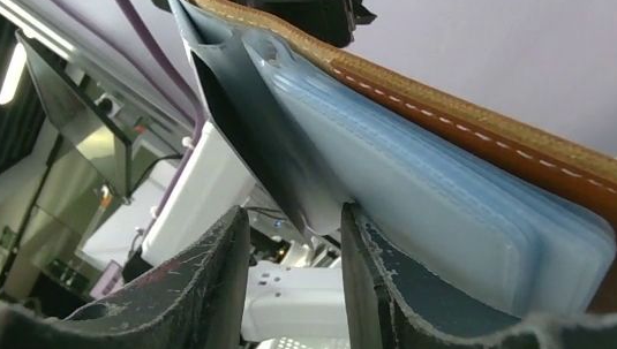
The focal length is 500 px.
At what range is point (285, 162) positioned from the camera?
148 millimetres

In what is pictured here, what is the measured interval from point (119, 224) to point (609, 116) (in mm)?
3575

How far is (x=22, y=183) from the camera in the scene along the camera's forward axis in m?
4.267

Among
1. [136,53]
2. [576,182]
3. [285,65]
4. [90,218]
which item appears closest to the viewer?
[576,182]

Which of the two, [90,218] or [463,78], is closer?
[463,78]

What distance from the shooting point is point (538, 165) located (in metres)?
0.095

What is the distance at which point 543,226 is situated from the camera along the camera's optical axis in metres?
0.094

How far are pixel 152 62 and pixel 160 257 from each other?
40.3 cm

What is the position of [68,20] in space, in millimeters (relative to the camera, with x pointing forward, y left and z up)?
(748, 368, 237)

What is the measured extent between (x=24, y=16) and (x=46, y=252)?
4348 mm

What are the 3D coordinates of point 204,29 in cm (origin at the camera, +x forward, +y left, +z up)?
(12.5, 2.6, 3.7)

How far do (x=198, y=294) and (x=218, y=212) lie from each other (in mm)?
339

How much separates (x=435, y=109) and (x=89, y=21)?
767 mm

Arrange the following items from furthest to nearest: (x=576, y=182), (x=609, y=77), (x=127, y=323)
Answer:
(x=609, y=77) > (x=576, y=182) > (x=127, y=323)

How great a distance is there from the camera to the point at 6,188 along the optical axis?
4.219 m

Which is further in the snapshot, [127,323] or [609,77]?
[609,77]

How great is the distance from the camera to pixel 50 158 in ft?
14.194

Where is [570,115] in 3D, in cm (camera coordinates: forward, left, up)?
(63.7, -33.8, 7.6)

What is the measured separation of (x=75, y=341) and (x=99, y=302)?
3.9cm

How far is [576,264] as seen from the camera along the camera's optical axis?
9.5 centimetres

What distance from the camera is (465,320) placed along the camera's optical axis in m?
0.070

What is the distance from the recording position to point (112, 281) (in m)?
3.579
